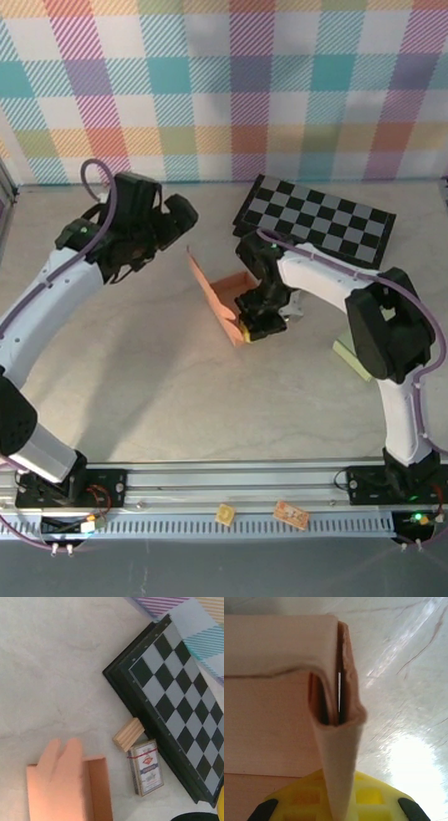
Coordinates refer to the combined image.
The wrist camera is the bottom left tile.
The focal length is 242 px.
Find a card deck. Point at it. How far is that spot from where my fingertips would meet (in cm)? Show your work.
Where the fingertips would meet: at (96, 799), depth ≈ 9.3 cm
Card deck: at (145, 767), depth ≈ 41.7 cm
Ahead = object depth - fingertip depth = 41.7 - 9.3 = 32.4 cm
Right of the fingertips ≈ 8.8 cm
Down from the fingertips ≈ 6.7 cm
Straight-line distance = sqrt(ahead^2 + right^2 + down^2) = sqrt(32.4^2 + 8.8^2 + 6.7^2) = 34.2 cm
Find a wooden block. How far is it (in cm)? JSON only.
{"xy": [128, 733], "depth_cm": 40.7}
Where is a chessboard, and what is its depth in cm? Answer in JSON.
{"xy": [178, 701], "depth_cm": 44.9}
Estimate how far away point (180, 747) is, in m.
0.442
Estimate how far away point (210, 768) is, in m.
0.488
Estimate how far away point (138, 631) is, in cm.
46.5
